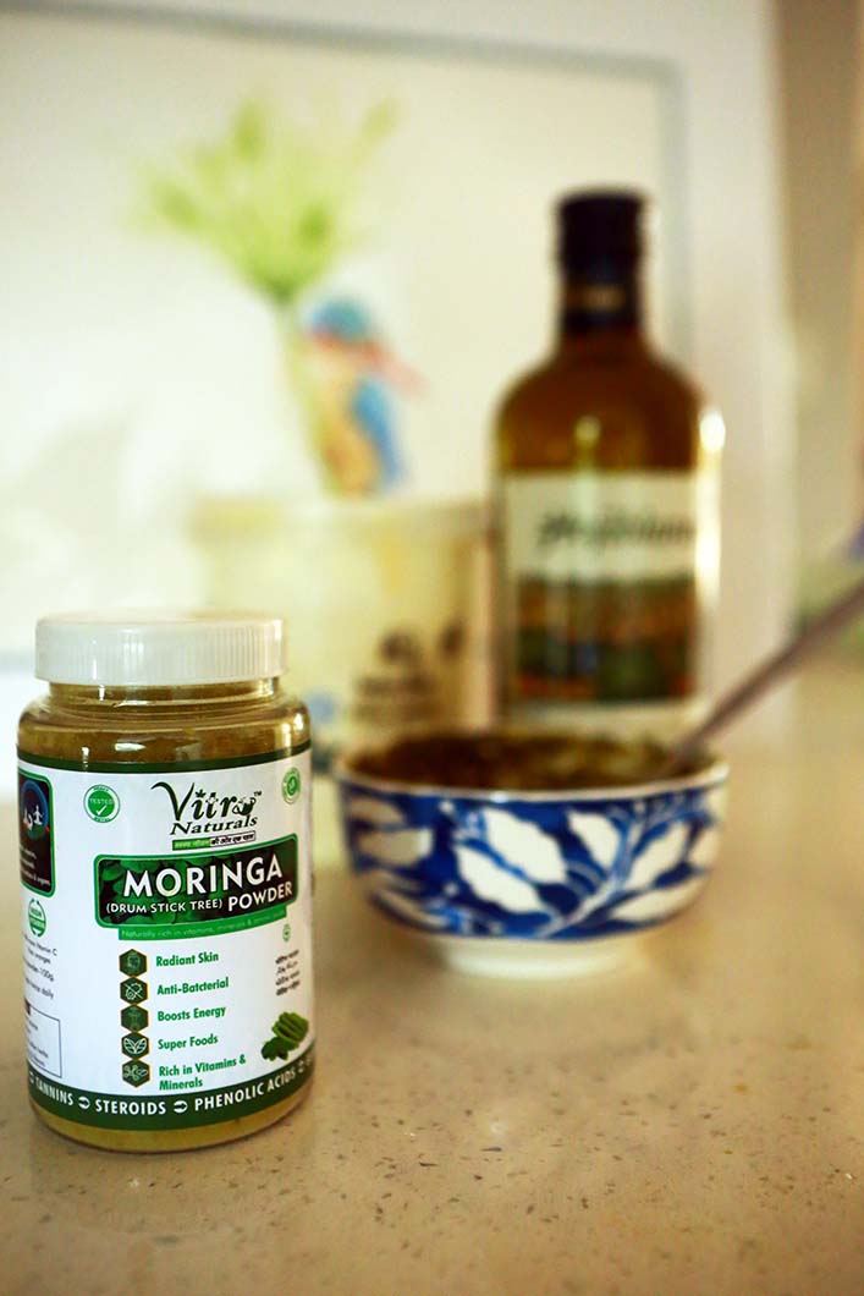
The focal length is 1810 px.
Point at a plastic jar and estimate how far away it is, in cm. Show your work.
Pixel: (166, 882)
Endpoints: (163, 618), (170, 1149)
Apparent size = sqrt((170 - 163)^2 + (1149 - 618)^2) = 531 px
Actual size ≈ 12.6 cm
Distance = focal length * actual size / apparent size = 1810 * 12.6 / 531 = 42.9 cm
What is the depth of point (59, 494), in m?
0.714
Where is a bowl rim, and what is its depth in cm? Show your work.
Pixel: (538, 796)
Endpoints: (336, 780), (725, 780)
Apparent size = 725 - 336 = 389 px
Actual size ≈ 11.3 cm
Distance = focal length * actual size / apparent size = 1810 * 11.3 / 389 = 52.6 cm
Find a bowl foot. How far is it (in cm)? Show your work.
Pixel: (538, 956)
Endpoints: (432, 951), (642, 954)
Apparent size = sqrt((642 - 432)^2 + (954 - 951)^2) = 210 px
Actual size ≈ 6.2 cm
Distance = focal length * actual size / apparent size = 1810 * 6.2 / 210 = 53.4 cm
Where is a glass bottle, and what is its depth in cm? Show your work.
Pixel: (603, 504)
Endpoints: (603, 193), (610, 734)
Apparent size = sqrt((610 - 603)^2 + (734 - 193)^2) = 541 px
Actual size ≈ 20.3 cm
Distance = focal length * actual size / apparent size = 1810 * 20.3 / 541 = 67.9 cm
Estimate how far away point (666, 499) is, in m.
0.669
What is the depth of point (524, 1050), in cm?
48.8
